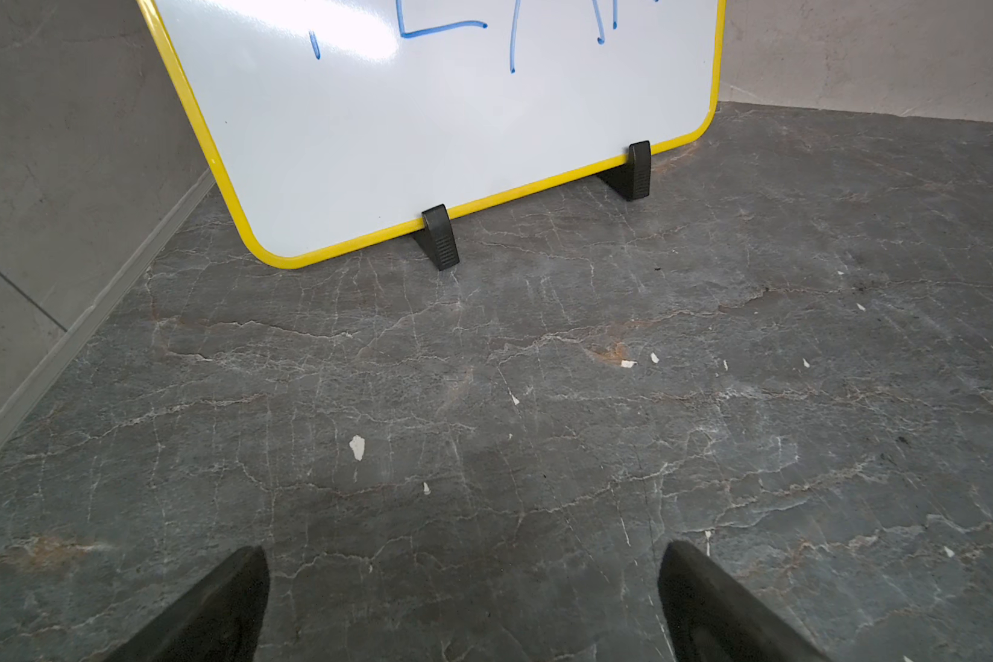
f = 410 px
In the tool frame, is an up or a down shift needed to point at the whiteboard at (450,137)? Up.
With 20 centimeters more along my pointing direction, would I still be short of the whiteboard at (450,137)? No.
